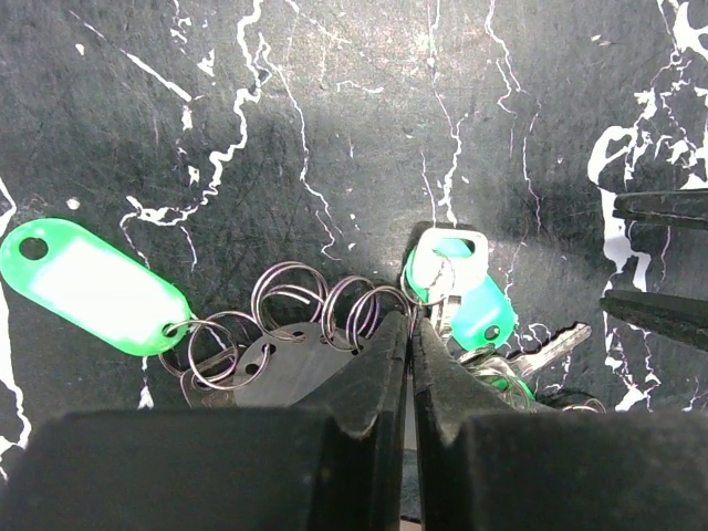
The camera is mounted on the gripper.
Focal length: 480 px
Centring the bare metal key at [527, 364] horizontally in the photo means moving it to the left.
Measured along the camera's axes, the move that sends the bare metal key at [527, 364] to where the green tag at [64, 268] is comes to 0.133 meters left, 0.035 meters up and 0.048 meters back.
